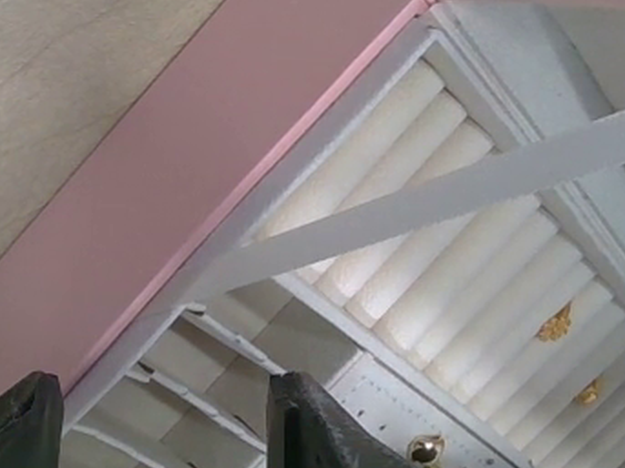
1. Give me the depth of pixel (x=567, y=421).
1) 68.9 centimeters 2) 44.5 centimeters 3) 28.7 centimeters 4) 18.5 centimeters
3)
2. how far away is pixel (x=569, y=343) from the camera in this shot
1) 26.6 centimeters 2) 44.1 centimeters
1)
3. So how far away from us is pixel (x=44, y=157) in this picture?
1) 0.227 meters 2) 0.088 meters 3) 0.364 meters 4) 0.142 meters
1)
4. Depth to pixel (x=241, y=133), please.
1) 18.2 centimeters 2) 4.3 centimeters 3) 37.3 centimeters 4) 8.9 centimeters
1)
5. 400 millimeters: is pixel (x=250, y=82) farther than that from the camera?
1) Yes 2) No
2)
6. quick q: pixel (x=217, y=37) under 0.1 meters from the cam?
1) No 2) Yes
1)
